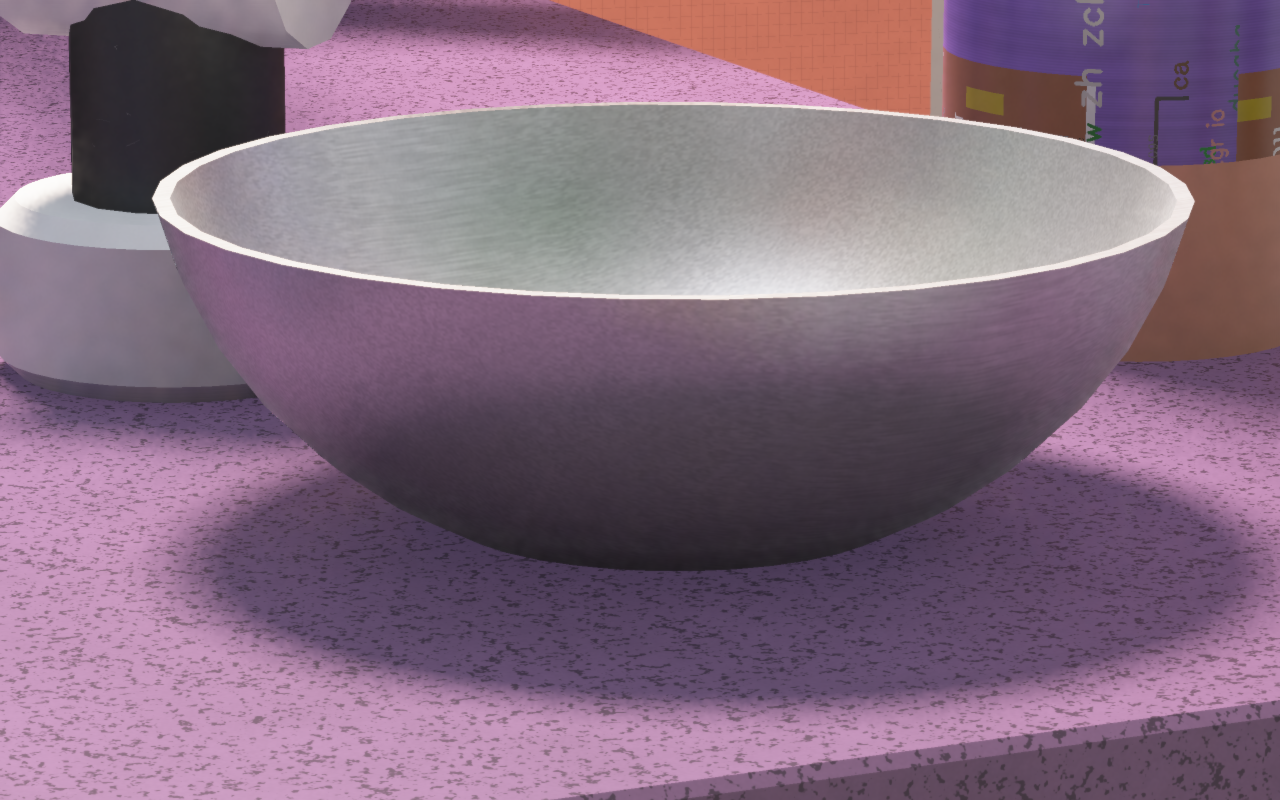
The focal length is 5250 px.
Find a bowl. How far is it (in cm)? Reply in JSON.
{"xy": [673, 378], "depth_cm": 84.0}
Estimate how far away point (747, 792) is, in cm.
78.1
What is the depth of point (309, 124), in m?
1.314
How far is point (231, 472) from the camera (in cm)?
96.2
